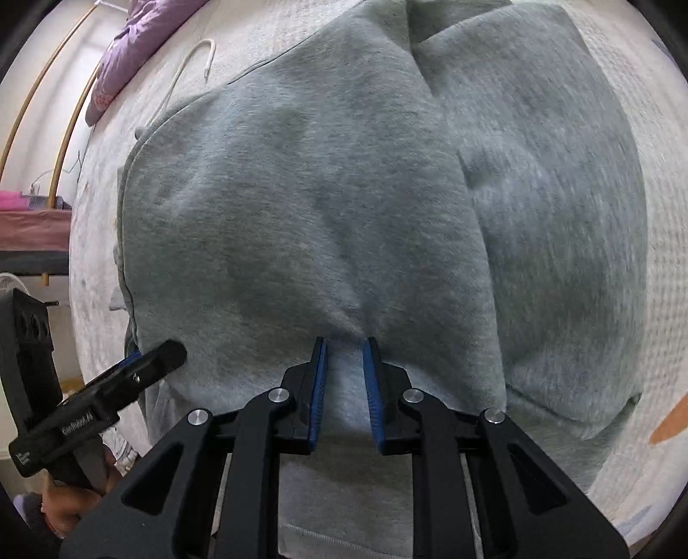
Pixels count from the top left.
**what depth is pixel <387, 104> at**
112 millimetres

**Could you work out the distance between pixel <474, 317> and pixel <415, 204>?**
55 millimetres

**For the log: distance between pixel <402, 324> and pixel <387, 104>?**
110 millimetres

